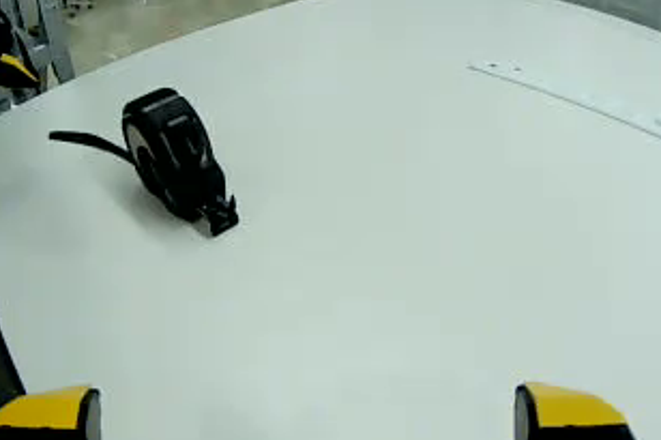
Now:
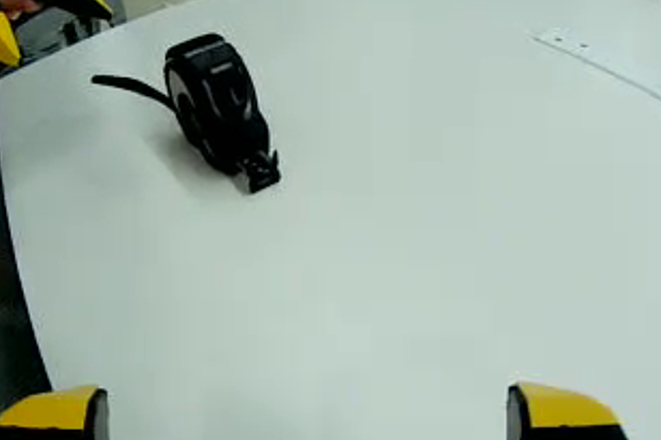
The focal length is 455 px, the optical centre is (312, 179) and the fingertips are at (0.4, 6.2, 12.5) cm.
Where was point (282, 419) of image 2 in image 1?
out of view
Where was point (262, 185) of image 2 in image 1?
[223, 228]
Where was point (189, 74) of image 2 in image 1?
[148, 127]
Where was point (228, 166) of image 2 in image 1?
[189, 212]
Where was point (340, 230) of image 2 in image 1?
[299, 264]
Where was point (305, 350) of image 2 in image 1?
[278, 376]
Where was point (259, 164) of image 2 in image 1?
[218, 209]
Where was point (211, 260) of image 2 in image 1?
[181, 301]
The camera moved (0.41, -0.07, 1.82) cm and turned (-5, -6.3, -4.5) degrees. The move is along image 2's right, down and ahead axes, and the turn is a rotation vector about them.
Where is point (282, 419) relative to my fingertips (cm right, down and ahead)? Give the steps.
In image 1: out of view, so can't triangulate
Depth ~ 18.4 cm
Right of the camera ~ -1.4 cm
Down from the camera ~ 10.8 cm
From the fingertips = (right, down, depth) - fingertips = (-1.4, 10.8, 18.4) - (0.4, 6.2, 12.5) = (-1.8, 4.6, 5.9) cm
Between the fingers? no
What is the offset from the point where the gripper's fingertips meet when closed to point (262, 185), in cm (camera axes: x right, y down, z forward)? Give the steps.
In image 1: (223, 228)
Lens distortion: too large to triangulate
Depth ~ 30.2 cm
Right of the camera = (x - centre x) * depth / focal length = (262 - 312) * 30.2 / 455 = -3.3 cm
Down from the camera = (y - centre y) * depth / focal length = (185 - 179) * 30.2 / 455 = 0.4 cm
From the fingertips = (right, down, depth) - fingertips = (-3.3, 0.4, 30.2) - (0.4, 6.2, 12.5) = (-3.7, -5.8, 17.7) cm
Between the fingers? no
